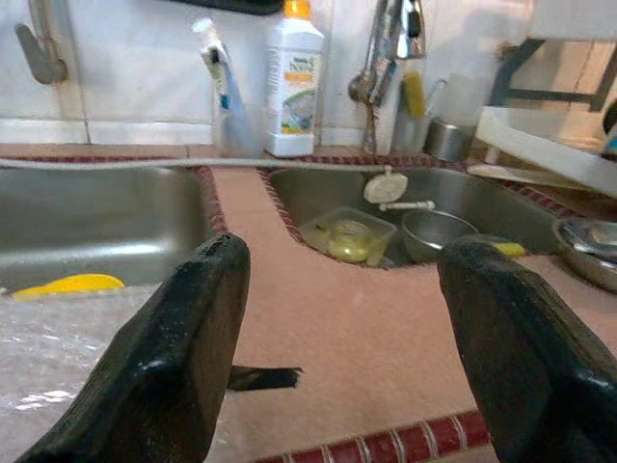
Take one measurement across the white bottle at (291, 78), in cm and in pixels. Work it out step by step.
Real size ~ 7.8 cm
Edges: (268, 78), (318, 78)
Size in the image = 318 - 268 = 50 px
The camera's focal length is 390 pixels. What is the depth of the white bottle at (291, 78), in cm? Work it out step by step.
Distance = focal length * real size / size in the image = 390 * 7.8 / 50 = 60.8 cm
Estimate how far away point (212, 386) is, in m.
0.072
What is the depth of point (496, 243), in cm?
56.4
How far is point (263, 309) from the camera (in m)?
0.295
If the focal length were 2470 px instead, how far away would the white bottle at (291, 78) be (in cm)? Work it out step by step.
Distance = focal length * real size / size in the image = 2470 * 7.8 / 50 = 385.3 cm
